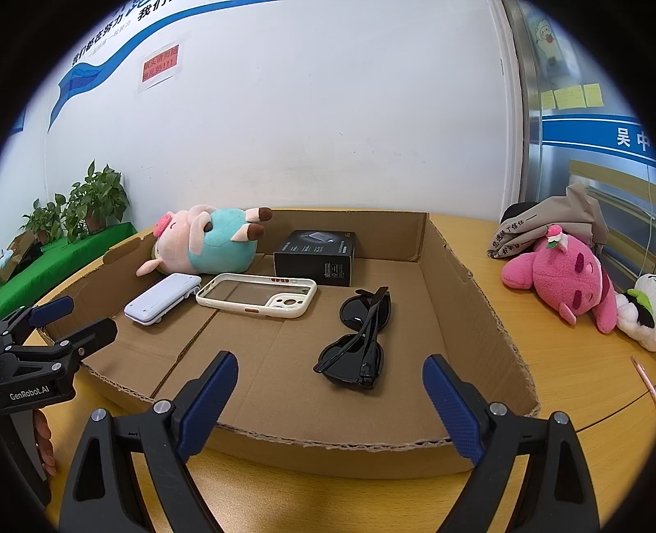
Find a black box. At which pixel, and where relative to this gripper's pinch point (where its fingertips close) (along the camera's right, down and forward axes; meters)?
(318,256), offset (-0.016, -0.070, 0.184)

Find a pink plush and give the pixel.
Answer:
(566,275)

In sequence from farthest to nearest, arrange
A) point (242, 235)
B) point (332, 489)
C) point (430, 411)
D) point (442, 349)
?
point (242, 235), point (442, 349), point (430, 411), point (332, 489)

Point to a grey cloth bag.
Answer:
[574,212]

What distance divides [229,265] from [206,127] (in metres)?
0.77

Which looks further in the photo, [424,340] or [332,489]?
[424,340]

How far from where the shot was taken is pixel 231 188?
0.85 meters

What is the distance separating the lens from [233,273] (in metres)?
0.35

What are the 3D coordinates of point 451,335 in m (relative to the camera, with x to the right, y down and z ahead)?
(0.114, 0.049, 0.215)

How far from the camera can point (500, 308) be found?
28.6 centimetres

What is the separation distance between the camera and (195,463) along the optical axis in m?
0.12

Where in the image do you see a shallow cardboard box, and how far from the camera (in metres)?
[484, 328], 0.149 metres

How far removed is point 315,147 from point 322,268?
0.62m

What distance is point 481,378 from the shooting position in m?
0.14

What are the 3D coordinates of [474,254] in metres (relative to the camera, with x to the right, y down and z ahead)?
(0.299, -0.060, 0.456)

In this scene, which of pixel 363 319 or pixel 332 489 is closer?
pixel 332 489

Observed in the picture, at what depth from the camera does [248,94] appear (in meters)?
0.67

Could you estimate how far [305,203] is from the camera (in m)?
0.85

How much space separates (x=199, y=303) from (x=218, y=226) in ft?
0.35

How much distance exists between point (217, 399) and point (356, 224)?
1.123ft

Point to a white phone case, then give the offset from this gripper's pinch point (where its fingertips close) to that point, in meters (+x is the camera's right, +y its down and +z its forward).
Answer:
(258, 295), offset (-0.091, -0.022, 0.181)

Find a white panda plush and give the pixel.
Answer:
(638, 312)

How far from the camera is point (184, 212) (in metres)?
0.33
